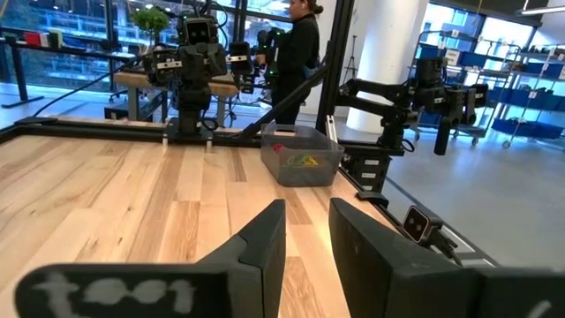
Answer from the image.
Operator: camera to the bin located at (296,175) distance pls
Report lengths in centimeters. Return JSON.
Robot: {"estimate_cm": 57.5}
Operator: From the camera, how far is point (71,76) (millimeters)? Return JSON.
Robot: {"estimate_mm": 3855}
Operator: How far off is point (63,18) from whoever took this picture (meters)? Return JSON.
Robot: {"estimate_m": 3.709}
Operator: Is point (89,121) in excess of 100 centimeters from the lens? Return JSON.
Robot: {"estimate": false}
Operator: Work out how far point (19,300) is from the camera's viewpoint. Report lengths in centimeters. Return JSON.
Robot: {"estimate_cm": 3.5}
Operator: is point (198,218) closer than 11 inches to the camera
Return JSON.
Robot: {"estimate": false}
